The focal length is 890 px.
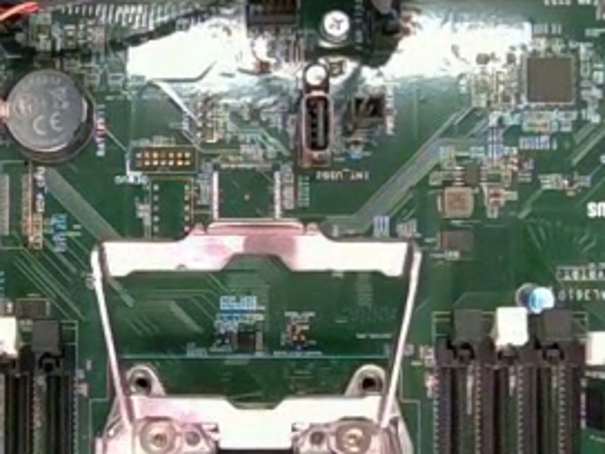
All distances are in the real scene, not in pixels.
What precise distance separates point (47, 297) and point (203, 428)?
0.050 meters

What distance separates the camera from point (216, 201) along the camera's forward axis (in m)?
0.216

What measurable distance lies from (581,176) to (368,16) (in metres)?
0.065

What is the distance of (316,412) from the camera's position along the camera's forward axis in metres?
0.208

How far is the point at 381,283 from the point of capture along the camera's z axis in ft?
0.718

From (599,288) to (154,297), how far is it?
0.108 m

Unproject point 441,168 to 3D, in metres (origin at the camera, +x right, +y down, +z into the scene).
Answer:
(0.033, -0.014, 0.221)

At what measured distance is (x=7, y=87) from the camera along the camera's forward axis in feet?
0.709

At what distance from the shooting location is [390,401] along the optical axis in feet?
0.659

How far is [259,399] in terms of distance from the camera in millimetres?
212

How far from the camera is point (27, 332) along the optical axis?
19.8 centimetres

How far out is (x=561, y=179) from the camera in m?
0.222

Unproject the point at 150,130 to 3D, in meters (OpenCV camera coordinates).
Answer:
(-0.038, -0.024, 0.218)

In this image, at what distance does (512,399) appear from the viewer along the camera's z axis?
211 millimetres

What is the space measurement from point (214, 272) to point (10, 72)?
7.1cm

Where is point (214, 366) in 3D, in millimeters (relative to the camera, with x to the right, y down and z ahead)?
(-22, 34, 212)

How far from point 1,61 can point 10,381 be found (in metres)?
0.079

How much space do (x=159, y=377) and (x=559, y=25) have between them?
13.0 centimetres
